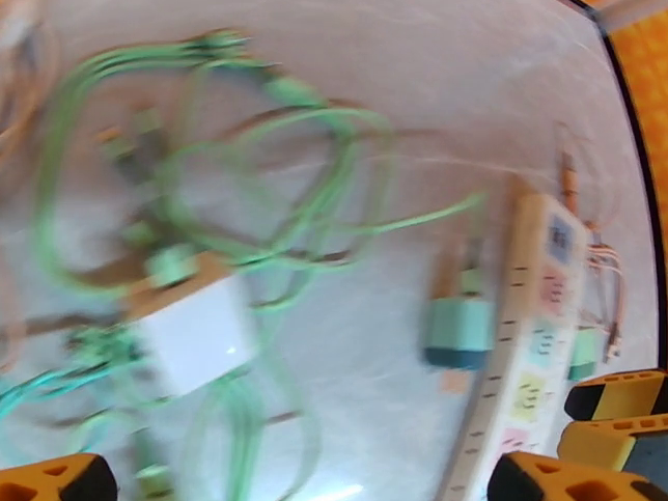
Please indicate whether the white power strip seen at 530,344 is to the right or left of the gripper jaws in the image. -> right
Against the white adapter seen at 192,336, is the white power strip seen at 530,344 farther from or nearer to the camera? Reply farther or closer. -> farther
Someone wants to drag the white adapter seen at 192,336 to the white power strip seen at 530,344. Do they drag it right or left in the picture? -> right
